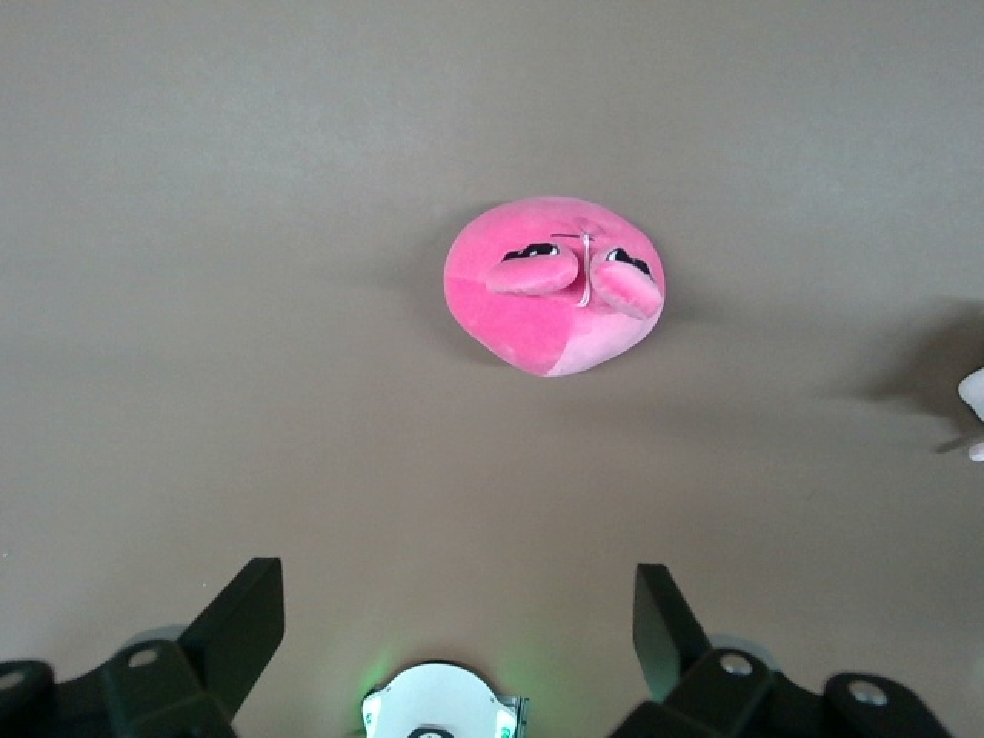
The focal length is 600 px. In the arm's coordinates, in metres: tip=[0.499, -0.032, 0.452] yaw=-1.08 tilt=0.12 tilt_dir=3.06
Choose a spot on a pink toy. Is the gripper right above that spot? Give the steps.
Pink toy: pixel (555, 283)
Going straight down, the gripper lands at: (514, 356)
Gap right in the picture ≈ 0.034 m
Gap up in the picture ≈ 0.077 m
Picture right, in the arm's axes = (cos(yaw), sin(yaw)) = (cos(-1.08), sin(-1.08)) = (0.471, -0.882)
Picture up, in the arm's axes = (-sin(yaw), cos(yaw)) = (0.882, 0.471)
Move = gap right · picture right + gap up · picture up = 0.034 · (0.471, -0.882) + 0.077 · (0.882, 0.471) = (0.084, 0.006) m
Target = tip + move = (0.499, -0.032) + (0.084, 0.006) = (0.583, -0.026) m
Length of the move = √(0.084² + 0.006²) = 0.084 m
Lined up (within 0.02 m)? 0.084 ≥ 0.02, so no
